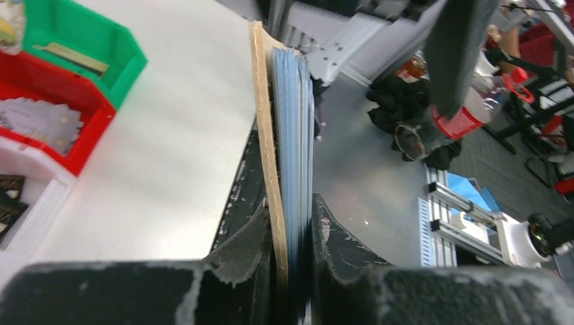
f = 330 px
Input: is the point at (369,35) behind the point at (415,36) depth-wise
Output: No
Input: Relative to the camera, is the point at (450,89) nearer than the point at (211,148)?
Output: Yes
Input: I need to know which is nearer the camera, the point at (193,164) or the point at (77,197).
Output: It looks like the point at (77,197) is nearer.
Input: distance from camera to the point at (380,195)?
Output: Maybe 0.762 m.
Input: How far from the point at (450,89) is the point at (369,35)?
Output: Just about 0.446 m.
